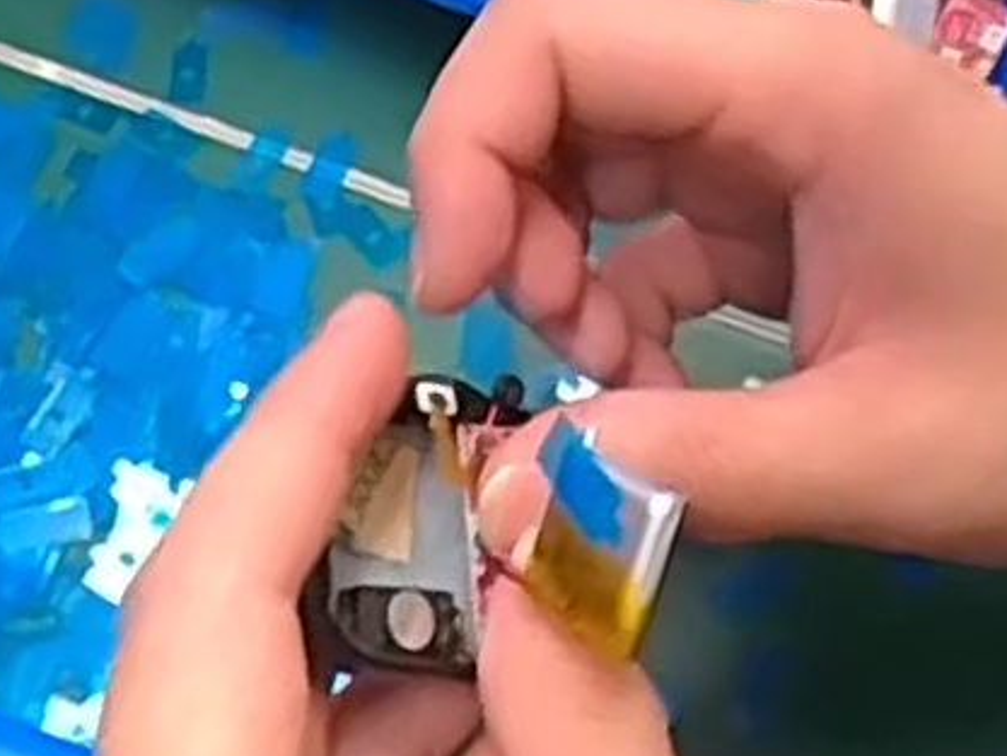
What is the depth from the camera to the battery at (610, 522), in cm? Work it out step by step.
Edge pixels: (560, 415), (632, 659)
Actual span across the view ≈ 3.0 cm
Span in pixels = sqrt((632 - 560)^2 + (659 - 415)^2) = 254 px
Focal length ≈ 1660 px
Depth = focal length * actual span / span in pixels = 1660 * 3.0 / 254 = 19.6 cm
